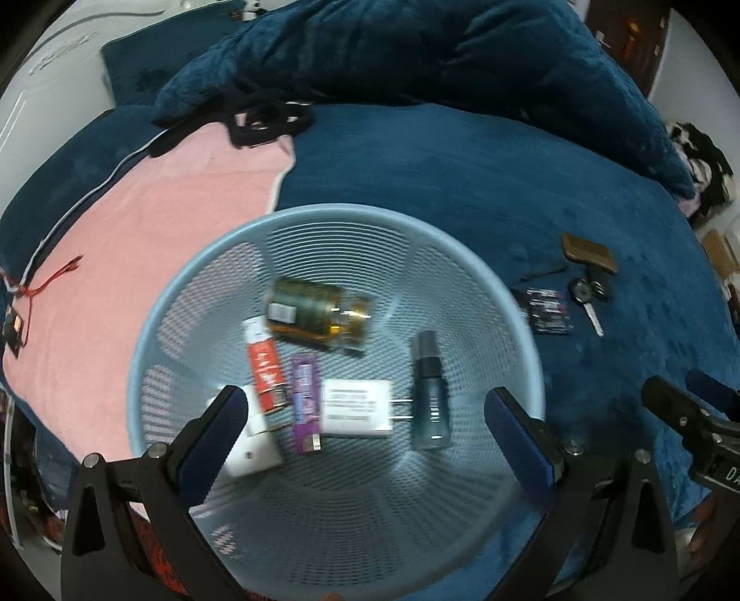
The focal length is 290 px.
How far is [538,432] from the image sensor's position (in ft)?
0.235

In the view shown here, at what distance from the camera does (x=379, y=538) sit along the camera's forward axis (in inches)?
5.55

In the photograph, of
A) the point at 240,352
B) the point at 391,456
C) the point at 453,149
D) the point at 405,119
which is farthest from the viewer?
the point at 405,119

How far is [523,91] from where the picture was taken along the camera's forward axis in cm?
43.2

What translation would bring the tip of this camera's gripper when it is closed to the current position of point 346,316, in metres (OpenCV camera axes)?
(-0.016, -0.029, 0.068)

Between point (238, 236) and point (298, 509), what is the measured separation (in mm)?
209

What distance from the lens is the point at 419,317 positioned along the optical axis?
0.763 feet

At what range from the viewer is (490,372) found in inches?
6.82

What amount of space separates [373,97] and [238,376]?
0.613 meters

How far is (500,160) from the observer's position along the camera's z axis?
399mm

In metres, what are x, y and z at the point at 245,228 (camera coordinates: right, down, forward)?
(-0.095, -0.061, 0.197)

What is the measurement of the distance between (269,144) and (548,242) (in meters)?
0.471

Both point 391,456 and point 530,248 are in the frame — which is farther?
point 530,248

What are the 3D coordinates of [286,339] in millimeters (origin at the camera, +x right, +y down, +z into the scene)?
(-68, 26, 227)

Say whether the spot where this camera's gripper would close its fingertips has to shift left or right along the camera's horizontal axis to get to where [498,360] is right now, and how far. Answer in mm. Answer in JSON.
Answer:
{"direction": "right", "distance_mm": 83}

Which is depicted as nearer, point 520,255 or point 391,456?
point 391,456

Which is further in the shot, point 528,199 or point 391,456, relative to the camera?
point 528,199

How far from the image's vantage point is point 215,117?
0.490 metres

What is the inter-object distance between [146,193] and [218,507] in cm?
49.5

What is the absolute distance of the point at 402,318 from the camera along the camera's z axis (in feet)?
0.787

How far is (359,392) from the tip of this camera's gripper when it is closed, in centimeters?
6.0

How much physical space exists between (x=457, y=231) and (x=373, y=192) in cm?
11.6

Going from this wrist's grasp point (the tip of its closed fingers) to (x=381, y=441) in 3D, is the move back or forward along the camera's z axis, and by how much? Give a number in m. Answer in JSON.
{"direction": "forward", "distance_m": 0.062}

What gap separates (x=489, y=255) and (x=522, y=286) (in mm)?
49

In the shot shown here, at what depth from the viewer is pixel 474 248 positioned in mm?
287

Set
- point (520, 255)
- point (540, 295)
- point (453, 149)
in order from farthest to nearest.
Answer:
point (453, 149) → point (520, 255) → point (540, 295)

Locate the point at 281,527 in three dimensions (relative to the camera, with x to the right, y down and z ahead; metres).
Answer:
(-0.061, 0.153, 0.147)
